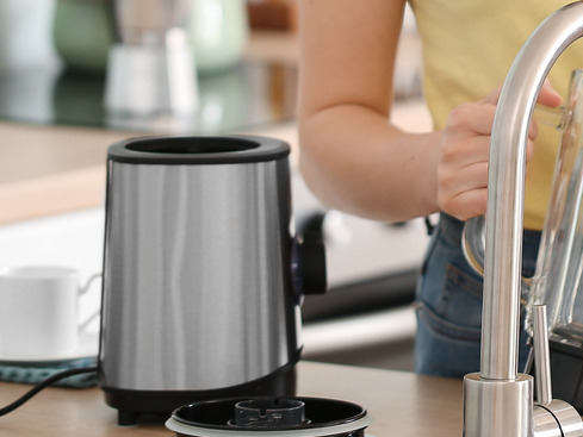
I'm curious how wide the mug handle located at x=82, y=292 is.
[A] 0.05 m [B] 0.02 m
[B]
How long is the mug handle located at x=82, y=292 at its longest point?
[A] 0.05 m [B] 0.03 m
[A]
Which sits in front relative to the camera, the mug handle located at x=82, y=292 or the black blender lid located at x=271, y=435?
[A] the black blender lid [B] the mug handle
[A]
